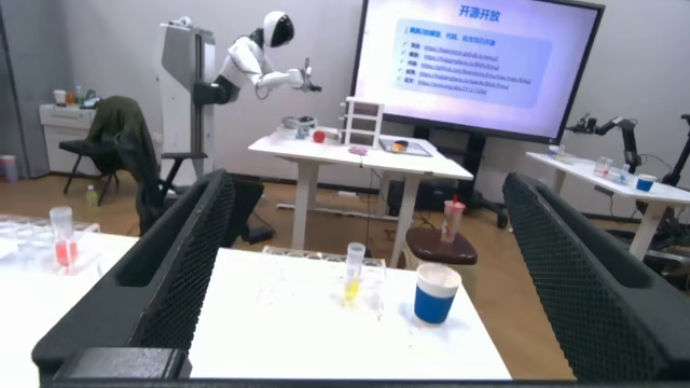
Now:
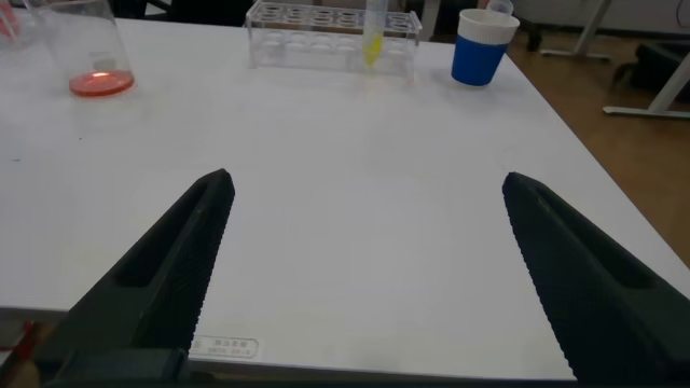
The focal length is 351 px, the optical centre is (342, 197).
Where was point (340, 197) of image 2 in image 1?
out of view
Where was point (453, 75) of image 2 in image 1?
[415, 313]
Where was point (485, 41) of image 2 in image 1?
[437, 295]
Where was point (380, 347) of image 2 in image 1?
out of view
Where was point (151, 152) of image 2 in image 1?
out of view
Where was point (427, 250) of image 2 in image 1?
out of view
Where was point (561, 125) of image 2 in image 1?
[503, 368]
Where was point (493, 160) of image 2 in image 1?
out of view
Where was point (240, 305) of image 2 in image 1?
out of view
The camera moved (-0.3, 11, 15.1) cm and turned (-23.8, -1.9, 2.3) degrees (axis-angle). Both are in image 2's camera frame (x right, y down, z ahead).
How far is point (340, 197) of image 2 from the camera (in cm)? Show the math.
Same point in image 1: out of view, so can't triangulate
Depth: about 32.3 cm
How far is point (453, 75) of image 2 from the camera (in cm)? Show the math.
Same point in image 1: (415, 313)
Lens distortion: small
With the camera's turn undone = (415, 313) rotated by (23.8, 1.9, -2.3) degrees = (425, 160)
Parallax in y = 160 - 75 = 85 px
Pixels from centre = 160 - 197 = -37 px
Depth = (focal length * move down - pixels from centre * move ahead) / parallax = (351 * 11 - (-37) * 15.1) / 85 = (3861 - (-558.7)) / 85 = 4419.7 / 85 = 52.0 cm
